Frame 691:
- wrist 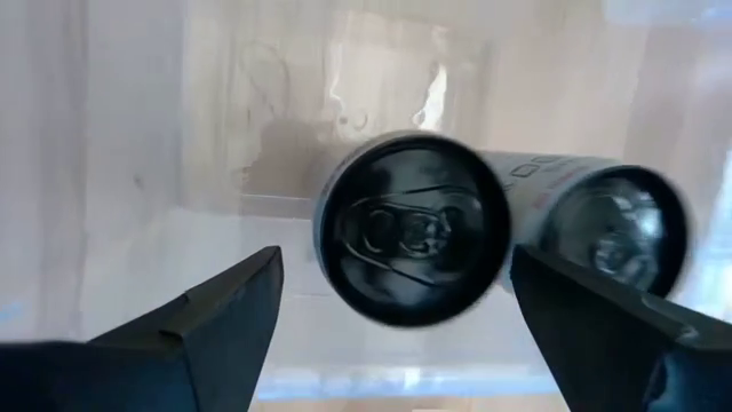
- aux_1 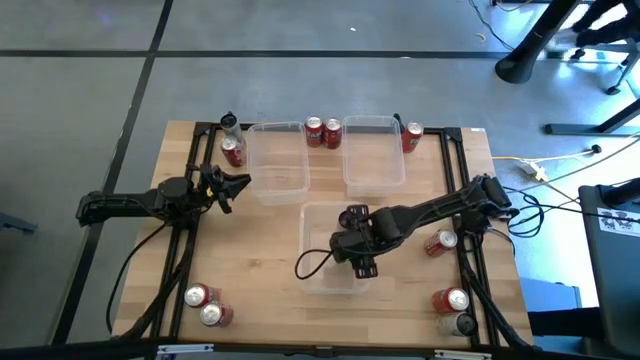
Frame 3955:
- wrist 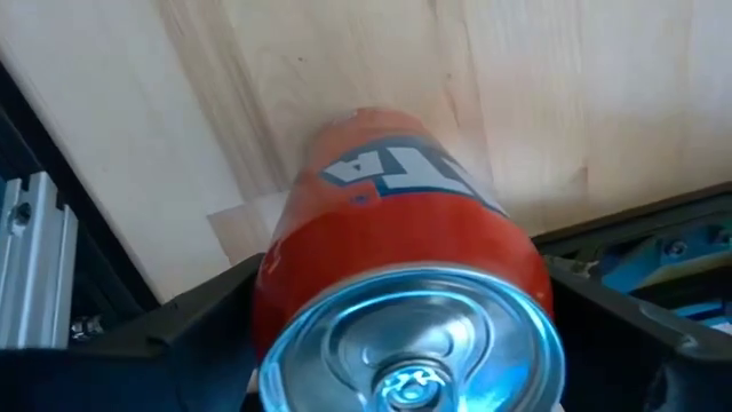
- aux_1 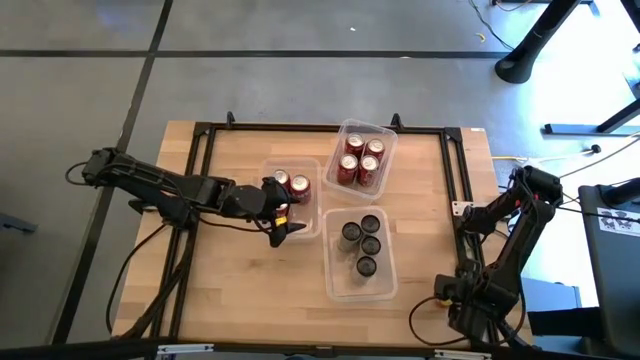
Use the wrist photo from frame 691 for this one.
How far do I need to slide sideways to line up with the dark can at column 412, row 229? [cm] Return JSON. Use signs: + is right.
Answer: {"right_cm": 0.3}
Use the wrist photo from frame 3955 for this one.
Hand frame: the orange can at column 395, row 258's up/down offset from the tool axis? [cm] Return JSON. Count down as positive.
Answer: {"down_cm": -2.5}
